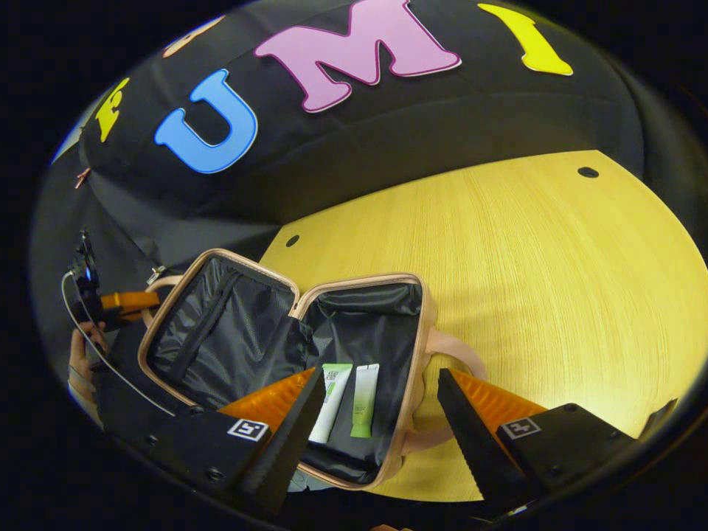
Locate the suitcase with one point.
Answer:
(315,354)

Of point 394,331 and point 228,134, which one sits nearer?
point 394,331

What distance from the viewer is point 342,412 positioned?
0.253 m

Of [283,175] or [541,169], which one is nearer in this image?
[541,169]

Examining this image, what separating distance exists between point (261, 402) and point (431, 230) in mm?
436

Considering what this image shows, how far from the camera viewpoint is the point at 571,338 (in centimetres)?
18.2

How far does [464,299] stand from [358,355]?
17.7cm

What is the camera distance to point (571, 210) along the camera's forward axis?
0.927 ft

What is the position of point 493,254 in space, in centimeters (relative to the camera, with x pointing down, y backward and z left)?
(-2.3, -33.5, -22.5)

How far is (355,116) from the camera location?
42.8 centimetres

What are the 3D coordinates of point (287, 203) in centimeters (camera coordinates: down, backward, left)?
(-22.3, -70.4, 21.4)

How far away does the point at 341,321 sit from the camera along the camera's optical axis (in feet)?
1.149

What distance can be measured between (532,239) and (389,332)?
0.951ft

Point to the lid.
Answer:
(219, 332)

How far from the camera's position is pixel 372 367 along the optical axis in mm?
272

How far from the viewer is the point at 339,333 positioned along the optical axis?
33.7 cm

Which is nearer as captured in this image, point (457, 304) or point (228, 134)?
point (457, 304)

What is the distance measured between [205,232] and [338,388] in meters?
0.784

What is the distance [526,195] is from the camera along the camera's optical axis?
36.8cm
